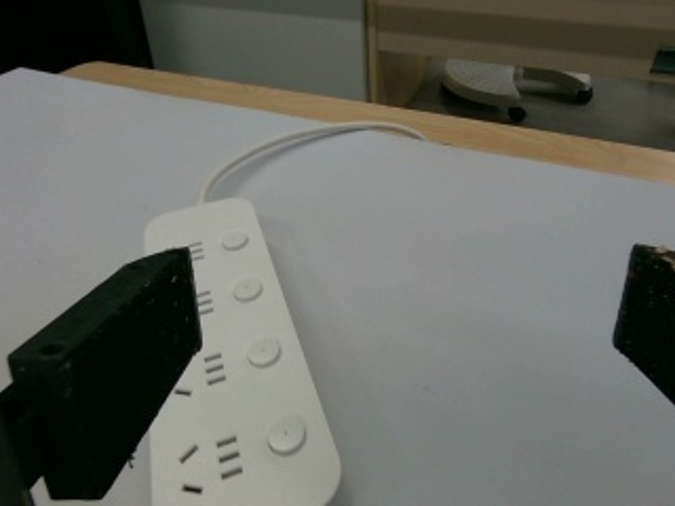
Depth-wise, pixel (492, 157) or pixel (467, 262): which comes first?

pixel (467, 262)

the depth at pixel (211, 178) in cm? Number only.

34.8

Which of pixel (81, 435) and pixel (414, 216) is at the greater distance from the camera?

pixel (414, 216)

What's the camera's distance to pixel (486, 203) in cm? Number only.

32.9

